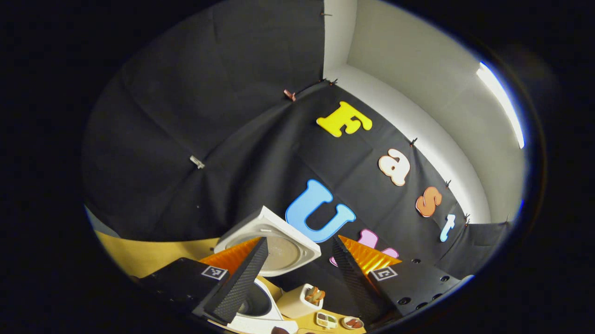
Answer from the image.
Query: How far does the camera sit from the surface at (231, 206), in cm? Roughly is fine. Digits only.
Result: 71
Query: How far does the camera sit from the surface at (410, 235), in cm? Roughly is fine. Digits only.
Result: 66
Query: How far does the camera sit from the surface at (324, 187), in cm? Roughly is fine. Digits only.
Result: 77
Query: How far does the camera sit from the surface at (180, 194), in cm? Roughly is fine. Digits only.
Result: 67
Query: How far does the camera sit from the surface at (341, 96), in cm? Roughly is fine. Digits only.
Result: 102
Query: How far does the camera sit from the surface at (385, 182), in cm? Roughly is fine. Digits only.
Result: 80
